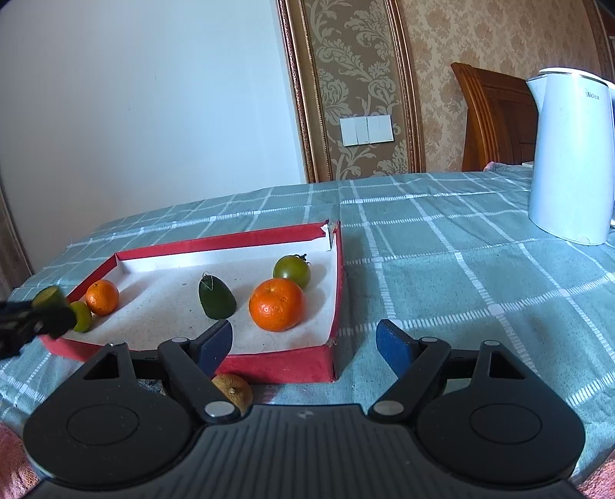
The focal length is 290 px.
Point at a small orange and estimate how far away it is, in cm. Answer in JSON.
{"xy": [101, 295], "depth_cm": 26.1}
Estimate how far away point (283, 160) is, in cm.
89.9
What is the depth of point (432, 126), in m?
0.907
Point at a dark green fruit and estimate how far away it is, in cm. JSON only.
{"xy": [218, 304], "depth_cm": 24.2}
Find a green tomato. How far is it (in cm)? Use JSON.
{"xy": [291, 267], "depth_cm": 25.3}
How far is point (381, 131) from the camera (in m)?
0.832
